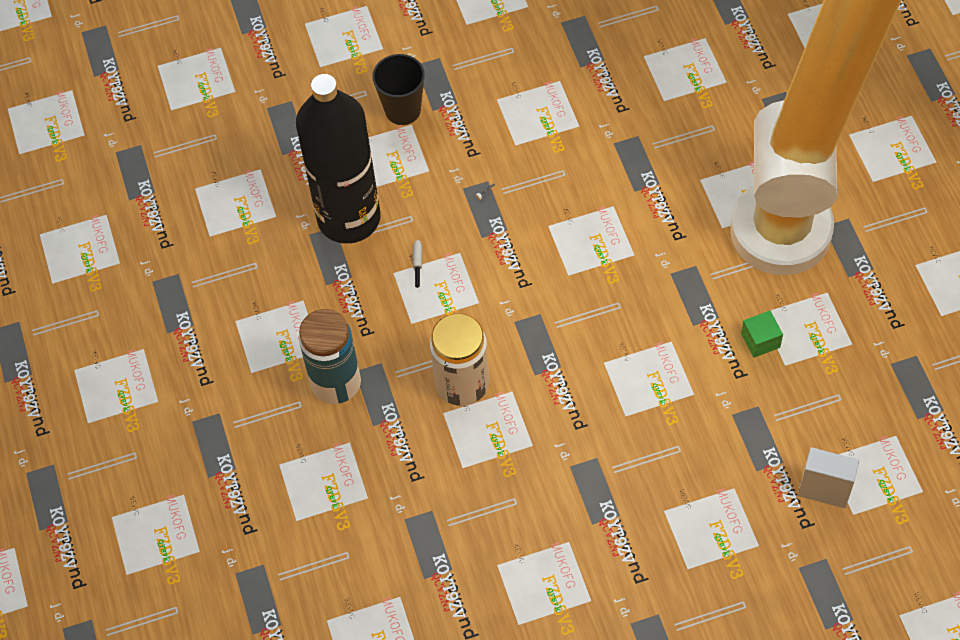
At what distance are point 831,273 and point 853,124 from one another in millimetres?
242

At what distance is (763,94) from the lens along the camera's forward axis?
8.794 feet

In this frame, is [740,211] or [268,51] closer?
[740,211]

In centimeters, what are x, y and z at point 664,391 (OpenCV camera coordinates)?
(23.9, 9.3, 246.9)

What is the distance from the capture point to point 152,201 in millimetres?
2635

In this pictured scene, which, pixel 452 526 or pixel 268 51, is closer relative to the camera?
pixel 452 526

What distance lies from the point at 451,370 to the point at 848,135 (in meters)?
0.686

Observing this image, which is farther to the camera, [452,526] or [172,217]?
[172,217]

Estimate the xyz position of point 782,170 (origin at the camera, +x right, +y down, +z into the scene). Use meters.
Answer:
(0.373, -0.184, 2.350)

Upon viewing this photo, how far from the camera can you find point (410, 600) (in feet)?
7.704

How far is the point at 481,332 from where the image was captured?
236.9cm

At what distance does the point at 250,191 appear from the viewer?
2637 millimetres

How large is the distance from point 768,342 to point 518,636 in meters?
0.503

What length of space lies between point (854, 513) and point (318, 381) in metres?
0.693

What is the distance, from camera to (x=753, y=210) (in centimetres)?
255.1

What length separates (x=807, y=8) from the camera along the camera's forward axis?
2748 mm

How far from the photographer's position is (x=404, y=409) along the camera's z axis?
8.107 feet
